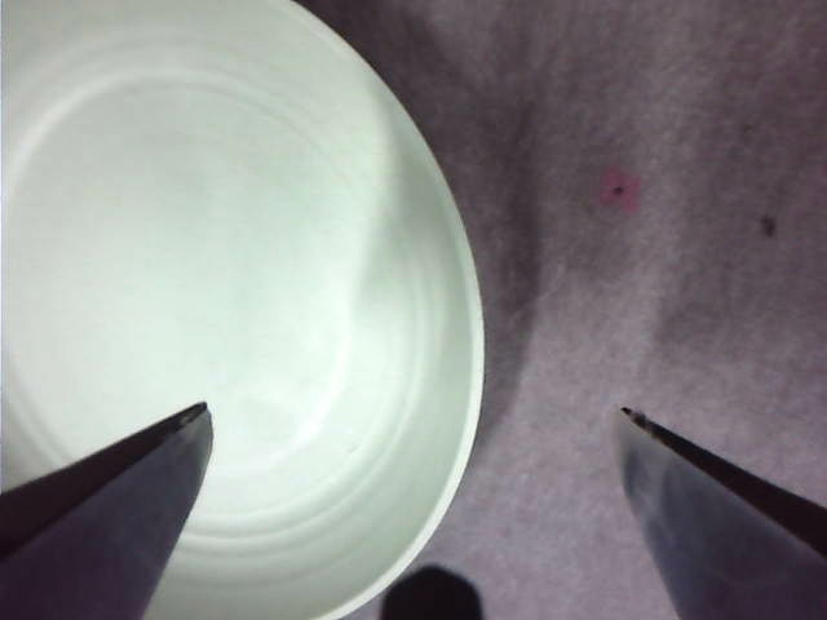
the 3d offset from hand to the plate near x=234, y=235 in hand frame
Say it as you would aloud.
two inches left, one inch up, three inches forward

